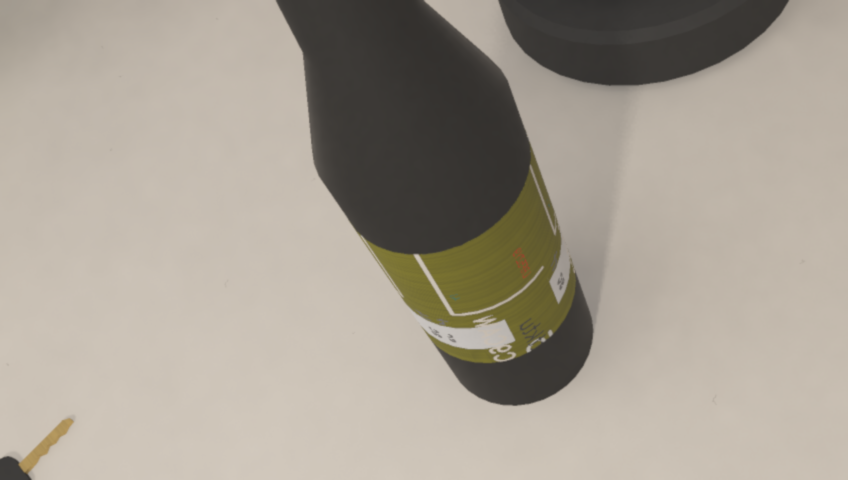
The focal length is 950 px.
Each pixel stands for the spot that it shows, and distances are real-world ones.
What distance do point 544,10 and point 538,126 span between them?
51mm

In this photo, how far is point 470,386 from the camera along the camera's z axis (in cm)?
36.3

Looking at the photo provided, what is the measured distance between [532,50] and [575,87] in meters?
0.027

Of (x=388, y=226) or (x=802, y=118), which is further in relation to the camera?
(x=802, y=118)

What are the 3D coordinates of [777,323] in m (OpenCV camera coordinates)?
(0.130, 0.031, 0.350)

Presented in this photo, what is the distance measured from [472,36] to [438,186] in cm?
24.3

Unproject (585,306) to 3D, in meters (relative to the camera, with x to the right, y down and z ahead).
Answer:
(0.061, 0.025, 0.357)

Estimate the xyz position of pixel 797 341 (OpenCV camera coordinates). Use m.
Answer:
(0.135, 0.037, 0.344)

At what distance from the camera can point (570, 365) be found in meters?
0.354

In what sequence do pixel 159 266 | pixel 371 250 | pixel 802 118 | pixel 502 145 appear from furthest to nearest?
pixel 159 266
pixel 802 118
pixel 371 250
pixel 502 145

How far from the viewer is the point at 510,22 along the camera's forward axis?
44.6cm

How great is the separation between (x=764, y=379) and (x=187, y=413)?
235 mm

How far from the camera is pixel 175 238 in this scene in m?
0.465

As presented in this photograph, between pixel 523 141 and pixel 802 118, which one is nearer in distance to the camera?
pixel 523 141

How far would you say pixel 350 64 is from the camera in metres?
0.227

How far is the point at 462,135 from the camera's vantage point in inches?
9.67

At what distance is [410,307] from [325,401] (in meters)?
0.092

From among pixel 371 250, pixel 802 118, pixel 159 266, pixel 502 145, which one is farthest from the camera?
pixel 159 266

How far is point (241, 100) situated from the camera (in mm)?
503

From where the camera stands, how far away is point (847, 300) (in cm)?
34.6

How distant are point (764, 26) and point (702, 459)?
19.5 cm

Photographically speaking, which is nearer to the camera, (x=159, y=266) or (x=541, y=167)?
(x=541, y=167)

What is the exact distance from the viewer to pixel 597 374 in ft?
1.184
